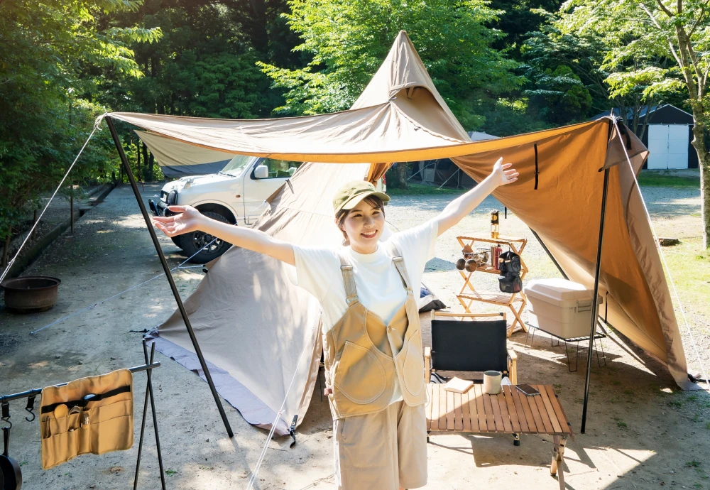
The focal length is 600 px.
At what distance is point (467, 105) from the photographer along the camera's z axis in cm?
2138

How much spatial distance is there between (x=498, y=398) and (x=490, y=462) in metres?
0.44

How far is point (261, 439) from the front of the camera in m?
4.35

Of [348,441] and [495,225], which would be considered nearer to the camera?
[348,441]

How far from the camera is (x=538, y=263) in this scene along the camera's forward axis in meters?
9.64

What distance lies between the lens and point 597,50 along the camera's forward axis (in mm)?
26188

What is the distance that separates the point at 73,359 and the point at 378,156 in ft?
12.7

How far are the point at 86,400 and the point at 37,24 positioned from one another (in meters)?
6.74

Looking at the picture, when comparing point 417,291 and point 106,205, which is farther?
point 106,205

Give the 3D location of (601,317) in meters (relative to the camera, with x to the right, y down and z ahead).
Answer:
(2.46, 0.72, 6.02)

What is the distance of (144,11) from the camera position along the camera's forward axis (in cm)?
2731

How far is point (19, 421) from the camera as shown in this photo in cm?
460

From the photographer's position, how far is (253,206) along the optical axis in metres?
9.91

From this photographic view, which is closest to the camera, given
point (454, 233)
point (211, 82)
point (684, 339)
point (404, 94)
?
point (404, 94)

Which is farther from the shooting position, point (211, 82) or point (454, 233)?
point (211, 82)

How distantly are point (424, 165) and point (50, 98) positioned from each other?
18.3 m

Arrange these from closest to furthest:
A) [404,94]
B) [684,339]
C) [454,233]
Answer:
[404,94] < [684,339] < [454,233]

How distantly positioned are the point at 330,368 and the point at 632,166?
9.49 ft

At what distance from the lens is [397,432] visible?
94.1 inches

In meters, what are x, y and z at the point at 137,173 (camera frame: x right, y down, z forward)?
(-9.87, -3.24, 27.36)

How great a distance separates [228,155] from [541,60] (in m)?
25.0

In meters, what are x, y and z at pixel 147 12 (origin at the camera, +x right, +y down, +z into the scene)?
(-9.45, -10.58, 27.44)

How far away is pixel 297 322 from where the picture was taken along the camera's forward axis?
16.5ft
